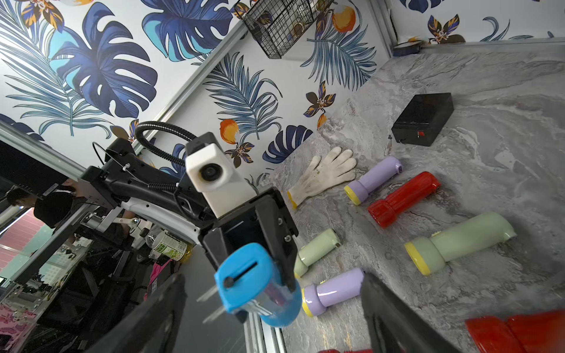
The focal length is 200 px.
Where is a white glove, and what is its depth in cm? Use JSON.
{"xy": [320, 177], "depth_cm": 56.8}
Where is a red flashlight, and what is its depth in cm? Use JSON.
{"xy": [385, 210], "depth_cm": 36.0}
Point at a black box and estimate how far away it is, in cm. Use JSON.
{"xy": [418, 124], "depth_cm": 40.8}
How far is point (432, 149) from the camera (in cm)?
40.7
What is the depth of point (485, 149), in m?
0.34
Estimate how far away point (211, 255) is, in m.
0.18
